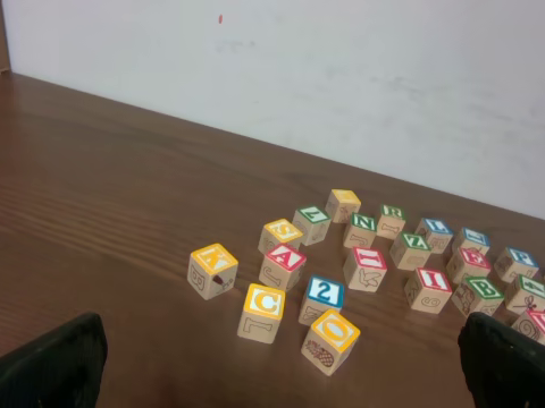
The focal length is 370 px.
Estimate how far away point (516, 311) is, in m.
0.387
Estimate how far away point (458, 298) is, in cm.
37.4
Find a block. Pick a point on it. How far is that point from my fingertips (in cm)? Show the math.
Where the fingertips would meet: pixel (275, 334), depth ≈ 9.5 cm
Block: pixel (212, 262), depth ≈ 30.4 cm
Ahead = object depth - fingertip depth = 30.4 - 9.5 = 20.9 cm
Right of the fingertips ≈ -5.4 cm
Down from the fingertips ≈ 1.4 cm
Distance = √(ahead² + right² + down²) = √(20.9² + (-5.4)² + 1.4²) = 21.6 cm
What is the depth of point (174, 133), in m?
0.571
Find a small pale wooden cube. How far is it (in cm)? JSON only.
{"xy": [538, 324], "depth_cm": 33.4}
